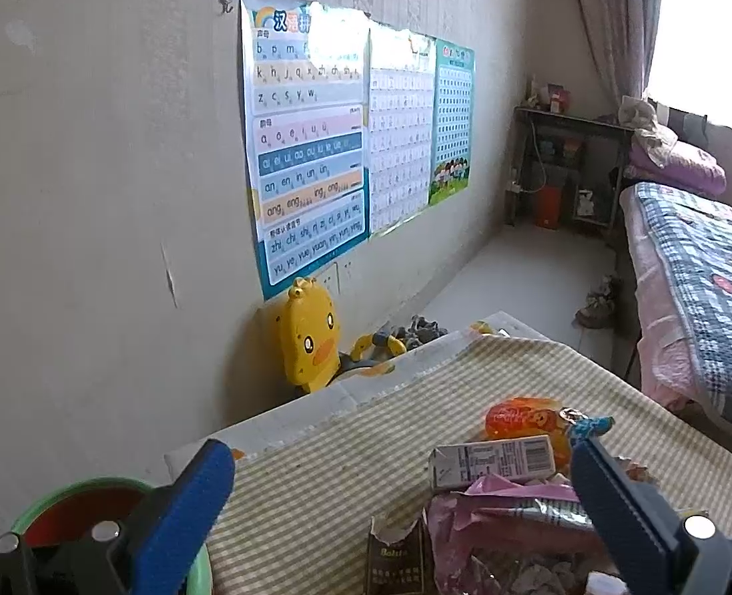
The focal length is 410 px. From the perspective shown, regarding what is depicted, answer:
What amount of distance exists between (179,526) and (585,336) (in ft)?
4.965

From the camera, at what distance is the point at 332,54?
78.1cm

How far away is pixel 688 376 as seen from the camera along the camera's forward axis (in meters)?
0.426

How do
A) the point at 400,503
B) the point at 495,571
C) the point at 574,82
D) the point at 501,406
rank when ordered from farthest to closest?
the point at 574,82, the point at 501,406, the point at 400,503, the point at 495,571

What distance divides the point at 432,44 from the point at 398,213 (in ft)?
1.851

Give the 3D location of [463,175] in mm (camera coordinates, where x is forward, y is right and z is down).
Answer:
(1614, 393, -509)

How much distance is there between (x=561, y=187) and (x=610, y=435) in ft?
7.234

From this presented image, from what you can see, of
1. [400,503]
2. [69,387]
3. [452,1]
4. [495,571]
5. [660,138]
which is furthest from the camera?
[660,138]

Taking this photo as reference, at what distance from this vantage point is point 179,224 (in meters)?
0.607

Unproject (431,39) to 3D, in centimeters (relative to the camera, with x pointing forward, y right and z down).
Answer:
(109.4, 18.4, -81.1)

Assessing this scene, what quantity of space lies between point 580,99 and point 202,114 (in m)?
2.448

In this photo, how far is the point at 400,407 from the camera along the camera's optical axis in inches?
18.52

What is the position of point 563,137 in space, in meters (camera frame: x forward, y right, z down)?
(2.203, 1.195, -1.020)

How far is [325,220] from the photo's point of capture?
935 mm

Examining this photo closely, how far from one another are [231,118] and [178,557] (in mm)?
696

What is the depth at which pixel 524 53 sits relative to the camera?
1956 millimetres

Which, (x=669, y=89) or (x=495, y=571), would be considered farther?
(x=669, y=89)

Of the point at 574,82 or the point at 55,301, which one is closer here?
the point at 55,301

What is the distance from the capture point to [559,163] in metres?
2.246

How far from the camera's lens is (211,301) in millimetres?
705

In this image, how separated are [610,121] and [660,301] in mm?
1837

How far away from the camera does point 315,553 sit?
30.8 cm

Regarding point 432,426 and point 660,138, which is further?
point 660,138
